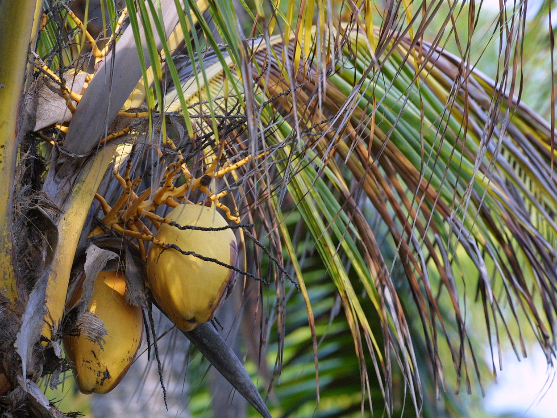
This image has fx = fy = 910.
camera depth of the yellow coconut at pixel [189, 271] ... 1.7 m
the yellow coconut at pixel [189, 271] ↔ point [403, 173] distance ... 0.7 m
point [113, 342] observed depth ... 1.7 m
